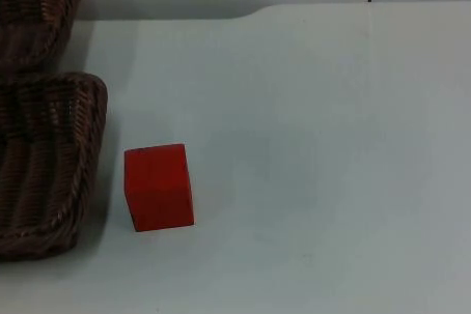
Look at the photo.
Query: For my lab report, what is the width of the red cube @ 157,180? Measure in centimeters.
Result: about 5.0 centimeters
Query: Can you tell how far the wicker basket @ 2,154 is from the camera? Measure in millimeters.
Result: about 568 millimeters
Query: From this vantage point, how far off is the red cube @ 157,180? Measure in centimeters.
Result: about 48.4 centimeters
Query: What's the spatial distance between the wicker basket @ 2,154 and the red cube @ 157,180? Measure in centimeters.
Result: about 17.3 centimeters
